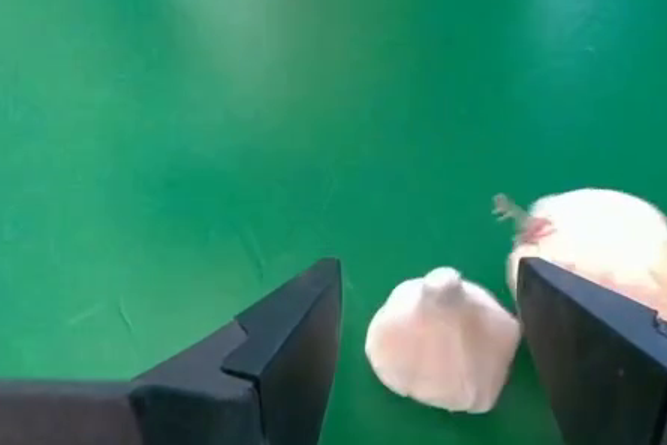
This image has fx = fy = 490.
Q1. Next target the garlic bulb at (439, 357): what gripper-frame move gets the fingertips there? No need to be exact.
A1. 2 millimetres to the right, 16 millimetres down, 2 millimetres back.

